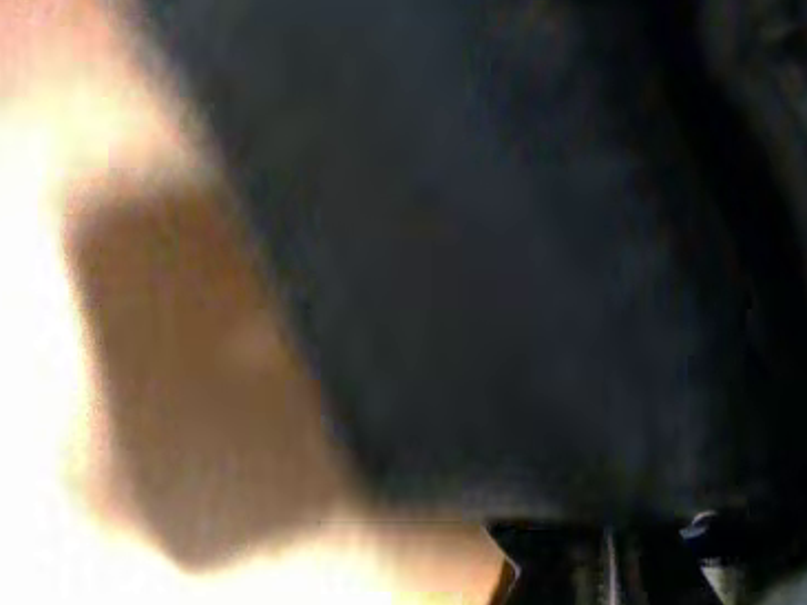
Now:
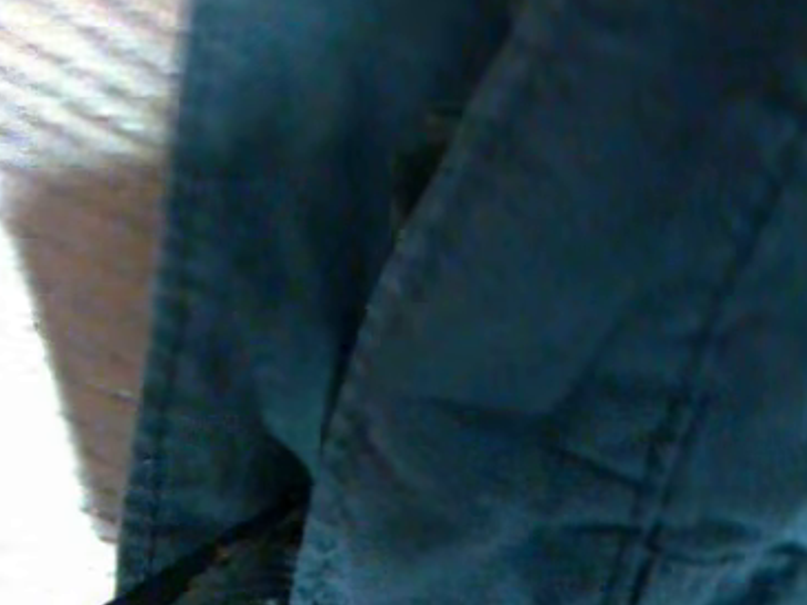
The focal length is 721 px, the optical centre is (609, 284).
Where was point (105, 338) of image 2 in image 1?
out of view
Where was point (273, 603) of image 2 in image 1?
on the gripper
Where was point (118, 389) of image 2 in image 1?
out of view
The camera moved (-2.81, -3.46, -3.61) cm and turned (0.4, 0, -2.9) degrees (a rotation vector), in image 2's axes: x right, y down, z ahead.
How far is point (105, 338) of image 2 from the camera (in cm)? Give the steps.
In image 1: out of view, so can't triangulate
Estimated depth ≈ 8.2 cm
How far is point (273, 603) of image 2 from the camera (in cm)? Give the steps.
In image 1: it moves with the camera, so can't triangulate
Estimated depth ≈ 8.6 cm
